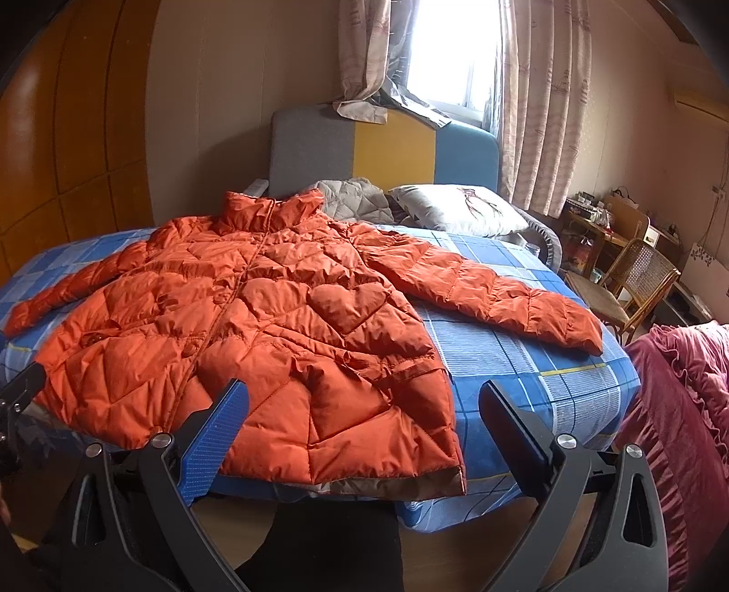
Prompt: What distance is the bed sheet located at (x=524, y=355) from the camera at? Measure in centimetres. Number only.
Response: 34.1

Prompt: Can you see a headboard? (Y/N)
Response: Y

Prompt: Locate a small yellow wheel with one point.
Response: no small yellow wheel visible

Prompt: Say the depth of pixel (x=548, y=294). Measure in centimetres. Number only.
Response: 41.9

